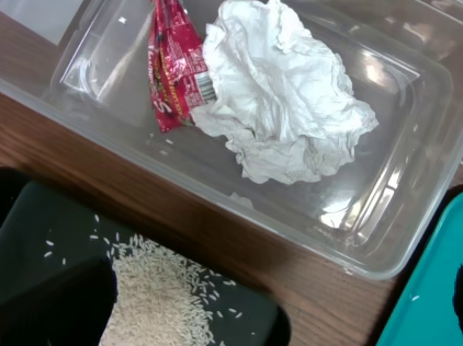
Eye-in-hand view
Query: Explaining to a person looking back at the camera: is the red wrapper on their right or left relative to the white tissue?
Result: Right.
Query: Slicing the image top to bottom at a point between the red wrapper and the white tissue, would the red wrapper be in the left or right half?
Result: Left.
